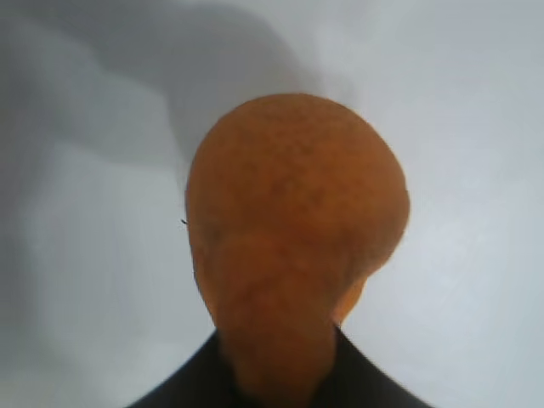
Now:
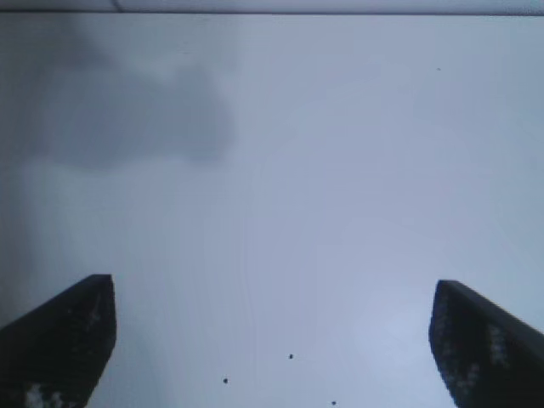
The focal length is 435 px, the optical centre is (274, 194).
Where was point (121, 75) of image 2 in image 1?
out of view
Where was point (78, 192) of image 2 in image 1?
out of view
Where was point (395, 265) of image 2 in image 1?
out of view
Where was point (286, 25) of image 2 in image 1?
out of view
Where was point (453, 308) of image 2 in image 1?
on the gripper
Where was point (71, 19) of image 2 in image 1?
out of view
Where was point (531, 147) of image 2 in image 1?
out of view
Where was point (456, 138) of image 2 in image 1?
out of view
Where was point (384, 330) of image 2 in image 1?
[434, 79]
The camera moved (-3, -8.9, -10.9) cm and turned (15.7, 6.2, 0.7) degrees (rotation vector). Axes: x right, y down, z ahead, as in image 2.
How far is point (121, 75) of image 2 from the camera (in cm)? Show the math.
Same point in image 1: out of view, so can't triangulate
Depth by eye ≈ 29.8 cm
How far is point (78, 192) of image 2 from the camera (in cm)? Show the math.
Same point in image 1: out of view, so can't triangulate
Depth by eye ≈ 29.3 cm
